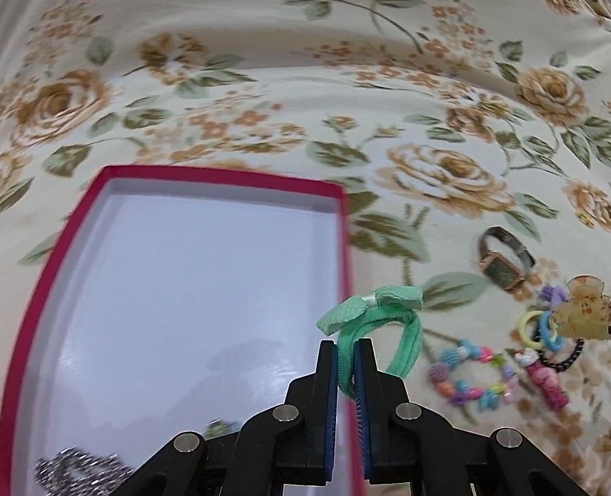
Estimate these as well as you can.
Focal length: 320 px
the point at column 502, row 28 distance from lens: 16 inches
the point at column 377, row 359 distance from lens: 8 inches
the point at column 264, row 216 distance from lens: 10 inches
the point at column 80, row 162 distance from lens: 12 inches
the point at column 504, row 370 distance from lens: 7 inches
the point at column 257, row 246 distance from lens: 10 inches
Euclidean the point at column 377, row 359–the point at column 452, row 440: 5 inches
